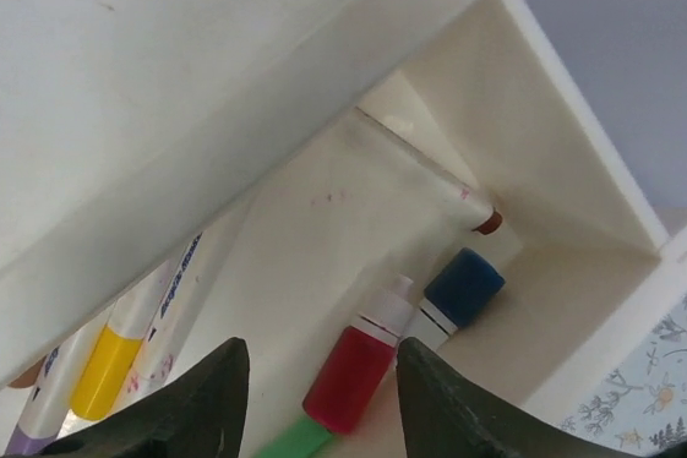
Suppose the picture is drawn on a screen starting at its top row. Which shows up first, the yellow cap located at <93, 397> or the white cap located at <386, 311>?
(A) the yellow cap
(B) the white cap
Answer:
(B)
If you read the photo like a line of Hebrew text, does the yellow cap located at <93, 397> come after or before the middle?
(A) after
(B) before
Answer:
(A)
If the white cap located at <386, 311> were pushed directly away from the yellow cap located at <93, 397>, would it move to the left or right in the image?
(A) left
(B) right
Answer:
(B)
